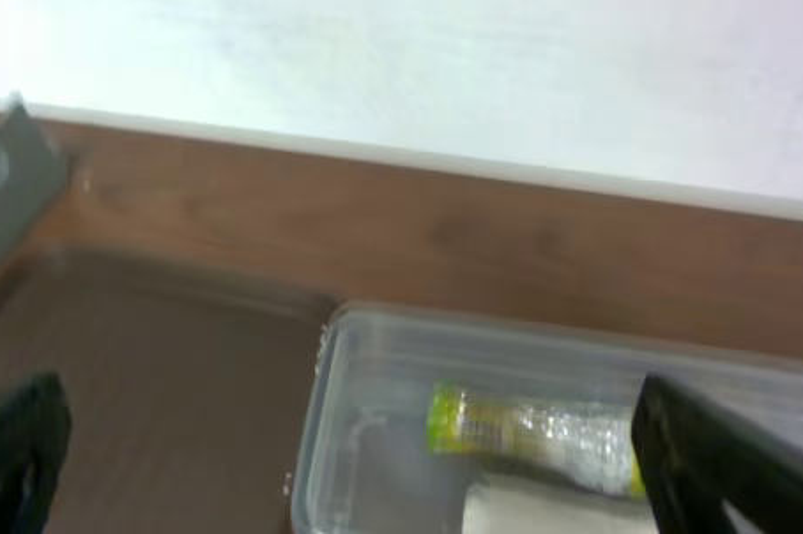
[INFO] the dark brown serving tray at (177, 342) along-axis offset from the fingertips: 29.3 cm
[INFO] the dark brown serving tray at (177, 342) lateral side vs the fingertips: left
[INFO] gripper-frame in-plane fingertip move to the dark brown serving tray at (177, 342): 13.1 cm to the left and 20.7 cm down
